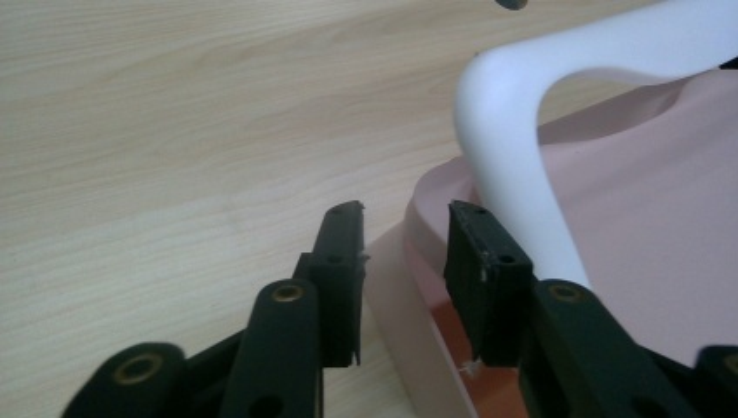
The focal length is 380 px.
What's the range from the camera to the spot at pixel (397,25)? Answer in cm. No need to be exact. About 35cm.
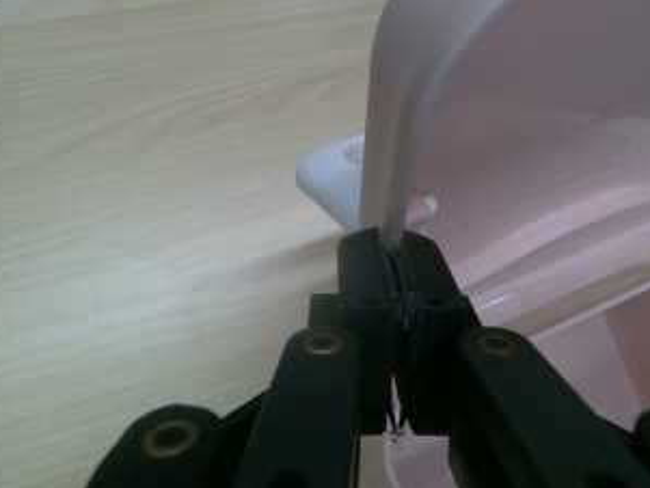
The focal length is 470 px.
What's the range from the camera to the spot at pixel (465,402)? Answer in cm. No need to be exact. About 7cm.
